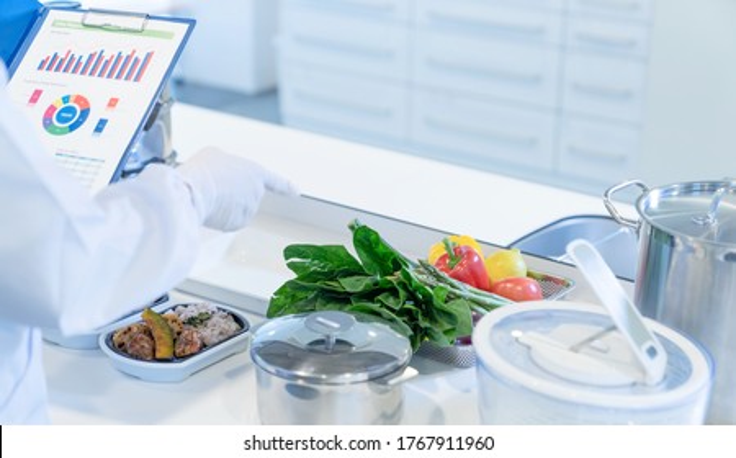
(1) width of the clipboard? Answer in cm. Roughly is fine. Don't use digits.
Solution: twenty-one centimetres
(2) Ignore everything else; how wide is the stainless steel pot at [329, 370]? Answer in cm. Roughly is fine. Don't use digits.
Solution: seventeen centimetres
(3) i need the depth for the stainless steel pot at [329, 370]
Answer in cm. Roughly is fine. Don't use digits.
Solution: one hundred ninety-five centimetres
